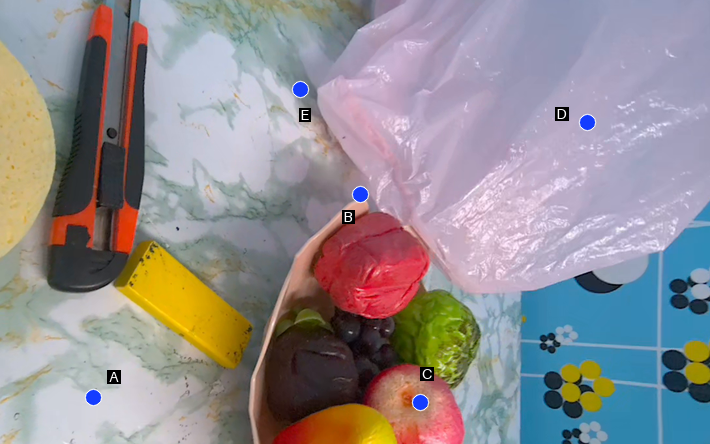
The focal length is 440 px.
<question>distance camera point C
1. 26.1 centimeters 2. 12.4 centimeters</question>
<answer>1.</answer>
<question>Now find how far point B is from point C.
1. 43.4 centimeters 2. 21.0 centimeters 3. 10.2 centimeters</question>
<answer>2.</answer>
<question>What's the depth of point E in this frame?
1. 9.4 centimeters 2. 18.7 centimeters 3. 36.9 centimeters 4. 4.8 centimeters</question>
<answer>3.</answer>
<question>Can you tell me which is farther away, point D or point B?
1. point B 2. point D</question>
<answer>1.</answer>
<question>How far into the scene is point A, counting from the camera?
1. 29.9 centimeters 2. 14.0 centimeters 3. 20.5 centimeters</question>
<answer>3.</answer>
